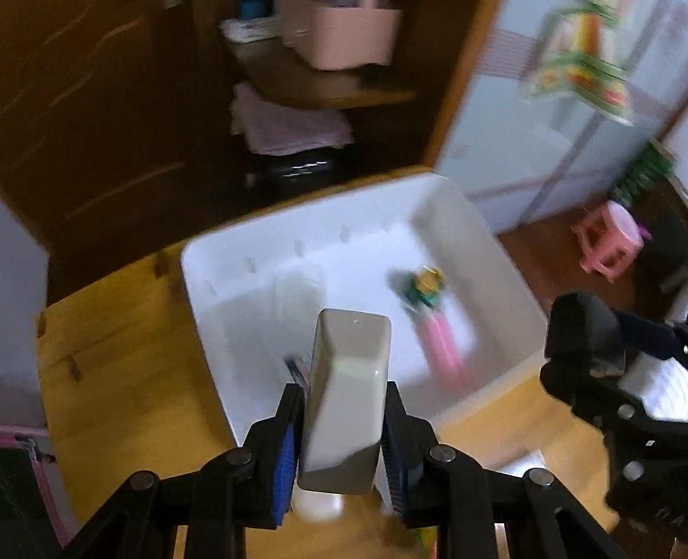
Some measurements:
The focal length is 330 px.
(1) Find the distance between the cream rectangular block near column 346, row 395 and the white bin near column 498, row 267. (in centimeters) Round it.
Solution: 31 centimeters.
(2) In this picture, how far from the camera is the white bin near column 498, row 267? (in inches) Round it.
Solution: 13 inches.
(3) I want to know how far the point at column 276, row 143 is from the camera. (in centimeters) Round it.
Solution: 77 centimeters.
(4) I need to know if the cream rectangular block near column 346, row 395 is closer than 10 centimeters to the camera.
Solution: Yes.
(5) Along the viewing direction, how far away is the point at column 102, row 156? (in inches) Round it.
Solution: 34 inches.
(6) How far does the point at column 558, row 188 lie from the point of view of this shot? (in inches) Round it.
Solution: 47 inches.
